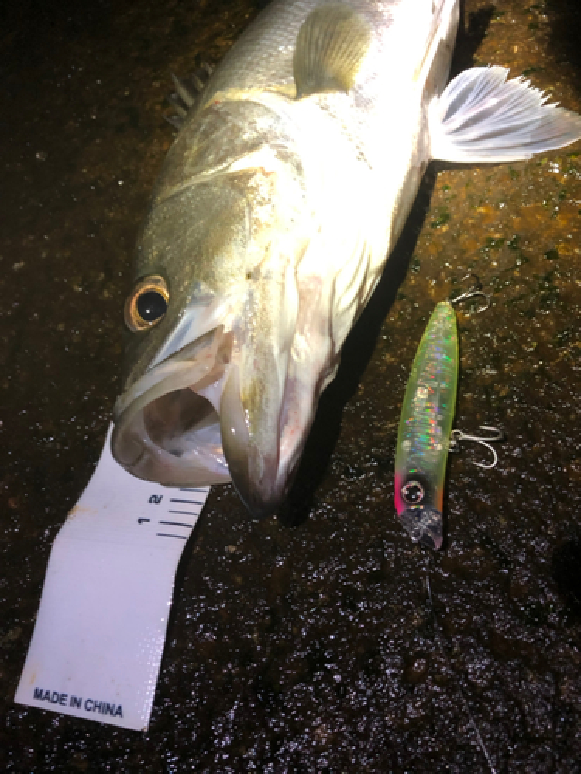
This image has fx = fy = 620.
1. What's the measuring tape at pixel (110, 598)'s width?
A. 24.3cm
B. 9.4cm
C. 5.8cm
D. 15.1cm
C
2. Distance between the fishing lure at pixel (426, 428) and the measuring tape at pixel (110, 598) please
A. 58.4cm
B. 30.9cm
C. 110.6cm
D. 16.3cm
D
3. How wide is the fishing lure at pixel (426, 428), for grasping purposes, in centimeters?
2.1cm.
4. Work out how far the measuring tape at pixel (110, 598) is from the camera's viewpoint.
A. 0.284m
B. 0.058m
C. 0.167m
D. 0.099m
A
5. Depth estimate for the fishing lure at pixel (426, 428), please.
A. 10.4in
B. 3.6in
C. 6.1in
A
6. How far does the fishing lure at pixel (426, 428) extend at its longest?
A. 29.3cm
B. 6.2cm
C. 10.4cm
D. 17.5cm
C
